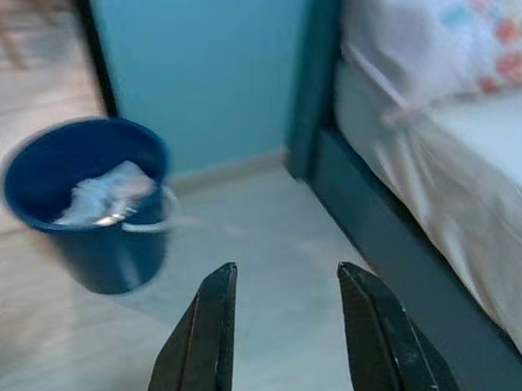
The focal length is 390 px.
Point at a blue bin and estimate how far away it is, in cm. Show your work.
Pixel: (110, 260)
Edge pixels: (81, 283), (85, 121)
Size in pixels = sqrt((85 - 81)**2 + (283 - 121)**2) = 162 px
Real size ~ 35.0 cm
Distance from the camera = focal length * real size / size in pixels = 390 * 35.0 / 162 = 84.3 cm
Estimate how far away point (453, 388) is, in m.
0.07
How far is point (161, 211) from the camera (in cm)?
77.5
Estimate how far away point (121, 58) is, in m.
0.74
